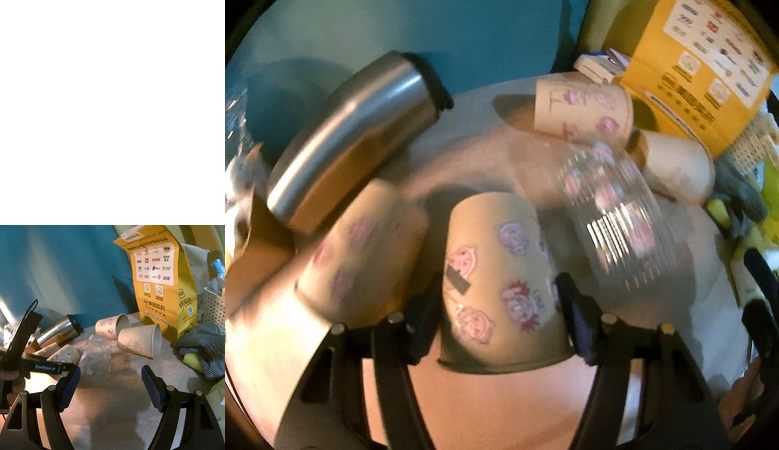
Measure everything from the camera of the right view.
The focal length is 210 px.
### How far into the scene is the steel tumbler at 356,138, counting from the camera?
108 mm

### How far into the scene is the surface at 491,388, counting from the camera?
112 mm

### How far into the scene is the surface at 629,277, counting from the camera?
103 mm

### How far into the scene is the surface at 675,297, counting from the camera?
140 mm

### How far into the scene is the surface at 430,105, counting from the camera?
133 mm

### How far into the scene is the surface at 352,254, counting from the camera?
84 mm

